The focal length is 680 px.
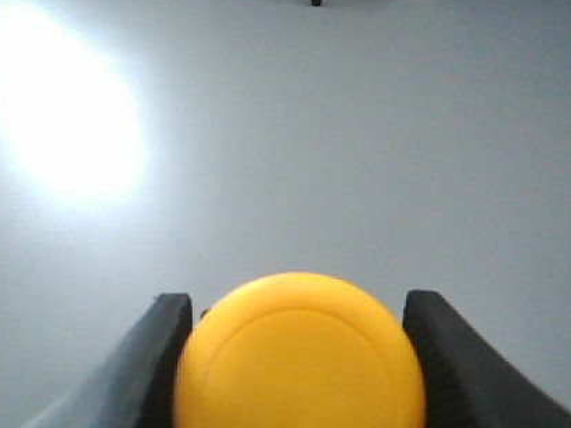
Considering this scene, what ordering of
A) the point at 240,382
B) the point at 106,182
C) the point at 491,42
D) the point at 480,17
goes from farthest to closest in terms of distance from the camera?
the point at 480,17, the point at 491,42, the point at 106,182, the point at 240,382

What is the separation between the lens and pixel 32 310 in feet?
5.012

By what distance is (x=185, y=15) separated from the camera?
9.911ft

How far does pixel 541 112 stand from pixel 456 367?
2300 millimetres

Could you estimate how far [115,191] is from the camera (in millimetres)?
1883

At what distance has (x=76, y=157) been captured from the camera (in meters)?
2.058

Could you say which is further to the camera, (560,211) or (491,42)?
(491,42)

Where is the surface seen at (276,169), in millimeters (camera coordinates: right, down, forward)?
(-27, -131, 2009)

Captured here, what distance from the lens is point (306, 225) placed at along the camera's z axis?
1.796 metres

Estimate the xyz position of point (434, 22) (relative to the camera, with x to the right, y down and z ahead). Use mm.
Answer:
(627, -807, 2839)

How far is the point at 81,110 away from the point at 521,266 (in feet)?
4.890

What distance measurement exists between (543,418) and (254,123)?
2.139 meters

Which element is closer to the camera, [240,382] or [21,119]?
[240,382]

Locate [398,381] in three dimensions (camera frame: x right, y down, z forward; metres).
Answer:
(0.017, 0.025, 0.103)

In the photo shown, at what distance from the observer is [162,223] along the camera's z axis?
1.746 m

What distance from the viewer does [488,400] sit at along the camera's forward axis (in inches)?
3.31

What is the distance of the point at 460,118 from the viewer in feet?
7.221

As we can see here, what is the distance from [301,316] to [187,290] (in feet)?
5.037

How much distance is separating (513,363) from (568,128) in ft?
3.303

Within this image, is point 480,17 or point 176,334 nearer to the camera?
point 176,334

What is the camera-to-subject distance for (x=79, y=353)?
1.408m

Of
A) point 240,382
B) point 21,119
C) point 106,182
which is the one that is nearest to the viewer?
point 240,382

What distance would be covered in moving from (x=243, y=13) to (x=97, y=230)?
1.640 meters
